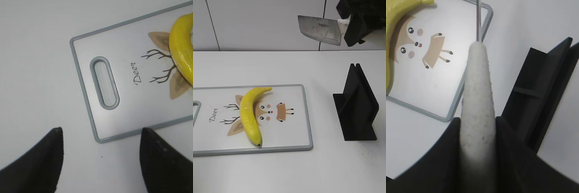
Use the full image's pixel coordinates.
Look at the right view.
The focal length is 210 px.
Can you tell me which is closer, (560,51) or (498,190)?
(498,190)

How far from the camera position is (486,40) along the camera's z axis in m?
0.370

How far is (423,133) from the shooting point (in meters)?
0.384

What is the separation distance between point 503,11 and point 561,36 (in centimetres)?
10.8

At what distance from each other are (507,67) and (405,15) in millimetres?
204

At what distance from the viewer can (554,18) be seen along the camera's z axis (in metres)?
0.360

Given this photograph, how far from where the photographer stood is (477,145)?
3.74 inches

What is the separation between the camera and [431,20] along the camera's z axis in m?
0.369

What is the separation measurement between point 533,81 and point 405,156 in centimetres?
26.5

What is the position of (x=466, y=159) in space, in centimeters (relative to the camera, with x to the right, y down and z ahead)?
(-0.7, 2.8, 9.4)

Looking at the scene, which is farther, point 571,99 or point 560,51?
point 571,99

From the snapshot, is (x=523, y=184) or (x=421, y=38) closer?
(x=523, y=184)

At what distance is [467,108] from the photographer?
4.11 inches

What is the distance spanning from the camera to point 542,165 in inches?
2.94

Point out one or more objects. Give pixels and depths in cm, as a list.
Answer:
- handle (477, 93): 10.7 cm

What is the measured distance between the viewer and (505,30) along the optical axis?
36.7cm

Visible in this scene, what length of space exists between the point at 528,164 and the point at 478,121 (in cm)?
3.3

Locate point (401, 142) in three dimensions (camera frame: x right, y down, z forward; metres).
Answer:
(-0.147, 0.085, 0.387)
